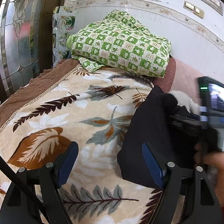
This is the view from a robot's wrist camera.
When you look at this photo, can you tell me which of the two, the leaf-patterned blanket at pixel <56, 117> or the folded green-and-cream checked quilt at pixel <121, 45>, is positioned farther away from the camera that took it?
The folded green-and-cream checked quilt.
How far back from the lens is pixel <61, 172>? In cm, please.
~6 centimeters.
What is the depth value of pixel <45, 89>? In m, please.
~0.34 meters.
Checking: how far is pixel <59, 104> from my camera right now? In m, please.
~0.29 meters.
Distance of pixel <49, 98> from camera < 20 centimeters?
No.
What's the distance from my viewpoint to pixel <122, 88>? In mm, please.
~406 millimeters.
